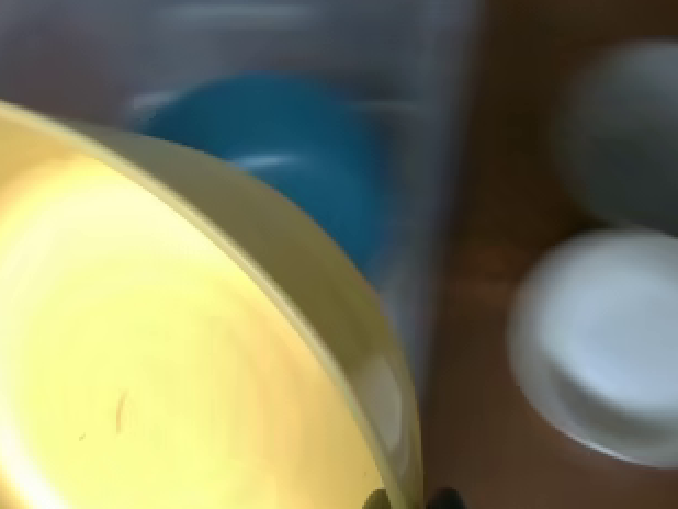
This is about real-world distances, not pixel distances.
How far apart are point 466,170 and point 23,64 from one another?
275mm

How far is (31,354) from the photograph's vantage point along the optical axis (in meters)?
0.140

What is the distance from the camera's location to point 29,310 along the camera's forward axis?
0.451 feet

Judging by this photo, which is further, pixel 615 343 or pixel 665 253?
pixel 615 343

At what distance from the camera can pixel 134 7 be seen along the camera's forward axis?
442mm

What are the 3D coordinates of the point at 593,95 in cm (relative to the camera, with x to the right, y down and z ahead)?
(16.2, -10.1, 44.2)

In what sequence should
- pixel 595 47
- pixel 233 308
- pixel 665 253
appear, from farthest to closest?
pixel 595 47, pixel 665 253, pixel 233 308

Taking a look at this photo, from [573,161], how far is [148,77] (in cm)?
29.3

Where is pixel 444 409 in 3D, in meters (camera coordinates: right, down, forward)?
(0.062, 0.090, 0.406)

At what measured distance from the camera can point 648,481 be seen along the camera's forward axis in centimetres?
36.2

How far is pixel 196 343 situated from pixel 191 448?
21 millimetres

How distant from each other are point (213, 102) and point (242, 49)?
0.056 metres

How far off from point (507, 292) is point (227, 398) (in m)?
0.309

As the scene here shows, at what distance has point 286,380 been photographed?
0.430 feet

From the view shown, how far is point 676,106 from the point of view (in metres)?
0.423

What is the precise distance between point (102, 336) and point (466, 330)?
307 mm

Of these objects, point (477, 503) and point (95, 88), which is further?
point (95, 88)

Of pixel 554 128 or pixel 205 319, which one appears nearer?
pixel 205 319

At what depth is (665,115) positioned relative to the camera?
42.5cm

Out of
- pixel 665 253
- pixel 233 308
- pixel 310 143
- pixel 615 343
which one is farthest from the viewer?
pixel 310 143

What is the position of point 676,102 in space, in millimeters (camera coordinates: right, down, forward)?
(208, -94, 422)

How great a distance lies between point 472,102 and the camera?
47.3 centimetres

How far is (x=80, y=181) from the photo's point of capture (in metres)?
0.127
